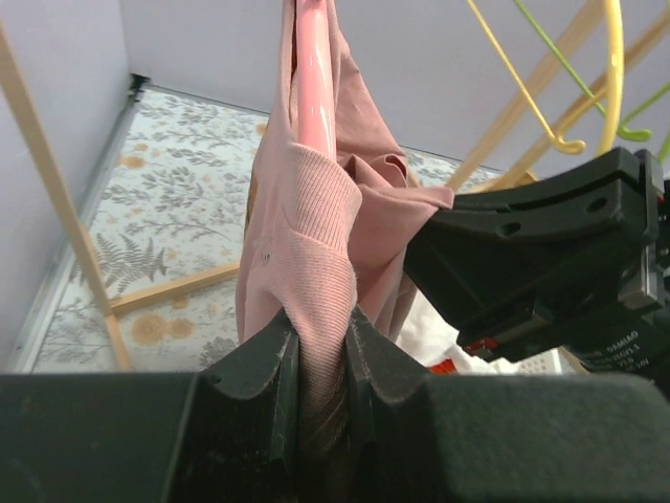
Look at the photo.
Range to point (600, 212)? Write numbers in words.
Fourteen centimetres
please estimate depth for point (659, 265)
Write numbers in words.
Fifteen centimetres
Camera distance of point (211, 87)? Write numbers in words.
Eighty-two centimetres
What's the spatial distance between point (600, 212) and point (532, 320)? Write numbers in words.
Five centimetres
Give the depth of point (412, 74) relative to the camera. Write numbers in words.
Eighty centimetres
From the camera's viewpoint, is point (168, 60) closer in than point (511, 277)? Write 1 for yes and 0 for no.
0
